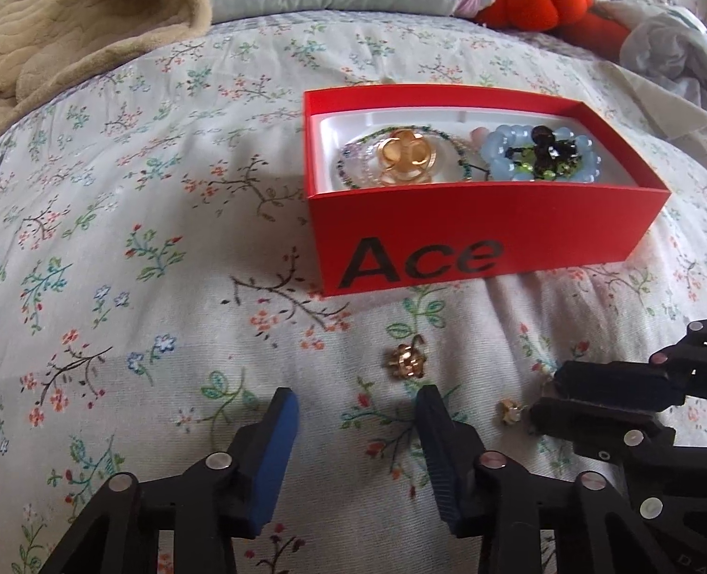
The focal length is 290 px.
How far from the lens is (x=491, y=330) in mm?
139

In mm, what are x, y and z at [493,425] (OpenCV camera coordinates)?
(52, 52, 113)

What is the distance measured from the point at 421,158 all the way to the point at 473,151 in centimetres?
3.0

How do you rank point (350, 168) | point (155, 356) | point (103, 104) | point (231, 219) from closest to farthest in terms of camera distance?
point (155, 356) < point (350, 168) < point (231, 219) < point (103, 104)

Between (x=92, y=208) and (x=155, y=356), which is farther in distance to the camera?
(x=92, y=208)

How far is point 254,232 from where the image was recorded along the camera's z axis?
16.6cm

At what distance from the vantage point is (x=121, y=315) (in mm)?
133

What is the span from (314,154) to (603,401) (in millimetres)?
148

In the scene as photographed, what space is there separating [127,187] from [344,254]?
0.579 ft

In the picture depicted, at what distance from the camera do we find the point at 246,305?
139mm

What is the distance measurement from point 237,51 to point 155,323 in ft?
1.157

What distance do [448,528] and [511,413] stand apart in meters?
0.051

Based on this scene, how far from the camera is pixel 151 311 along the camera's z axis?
0.441ft

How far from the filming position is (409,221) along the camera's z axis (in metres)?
0.120

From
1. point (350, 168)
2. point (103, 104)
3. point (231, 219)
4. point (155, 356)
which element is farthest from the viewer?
point (103, 104)

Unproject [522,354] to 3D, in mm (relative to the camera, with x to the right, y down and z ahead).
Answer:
(72, 29, 132)

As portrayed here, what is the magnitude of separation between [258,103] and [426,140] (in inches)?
9.52

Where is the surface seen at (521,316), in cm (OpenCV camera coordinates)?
(7.8, 1.3, 14.4)

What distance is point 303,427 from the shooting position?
11.3 cm

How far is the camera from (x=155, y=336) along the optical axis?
0.126 metres

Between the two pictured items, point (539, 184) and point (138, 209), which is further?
point (138, 209)

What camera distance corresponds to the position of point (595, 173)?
0.139 m
